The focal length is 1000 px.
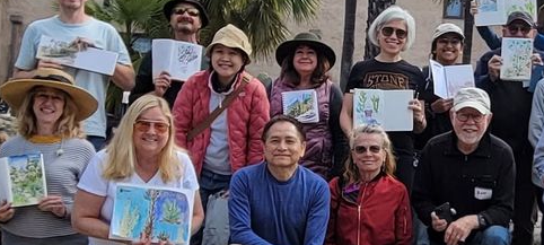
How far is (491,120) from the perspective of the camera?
20.8ft

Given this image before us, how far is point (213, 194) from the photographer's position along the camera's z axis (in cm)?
623

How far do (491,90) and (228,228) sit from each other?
1.95 meters

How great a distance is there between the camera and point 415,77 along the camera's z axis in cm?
642

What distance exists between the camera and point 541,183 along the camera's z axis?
5.60 meters

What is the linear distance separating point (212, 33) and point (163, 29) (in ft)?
2.14

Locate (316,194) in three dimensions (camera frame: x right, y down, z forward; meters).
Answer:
(0.24, 0.39, 5.39)

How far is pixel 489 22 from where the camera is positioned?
6608 mm

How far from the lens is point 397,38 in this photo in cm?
624

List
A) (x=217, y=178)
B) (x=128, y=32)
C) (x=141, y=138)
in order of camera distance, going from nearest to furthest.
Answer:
1. (x=141, y=138)
2. (x=217, y=178)
3. (x=128, y=32)

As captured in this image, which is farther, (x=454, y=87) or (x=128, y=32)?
(x=128, y=32)

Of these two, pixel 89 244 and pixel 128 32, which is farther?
pixel 128 32

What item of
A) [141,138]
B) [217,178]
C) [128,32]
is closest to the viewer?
[141,138]

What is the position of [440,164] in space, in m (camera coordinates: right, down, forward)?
(0.97, 0.24, 5.70)

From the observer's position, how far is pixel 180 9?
22.2 ft

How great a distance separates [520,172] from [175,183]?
7.72 feet

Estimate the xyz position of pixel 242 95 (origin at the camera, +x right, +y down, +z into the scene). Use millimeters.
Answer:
(-174, -163, 6156)

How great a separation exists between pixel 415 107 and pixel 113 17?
7.48 m

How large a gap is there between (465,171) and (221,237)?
58.3 inches

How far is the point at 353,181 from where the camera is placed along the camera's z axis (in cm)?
557

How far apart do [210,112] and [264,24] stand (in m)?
7.17

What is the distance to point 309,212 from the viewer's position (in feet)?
17.7

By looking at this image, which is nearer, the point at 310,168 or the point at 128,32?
the point at 310,168
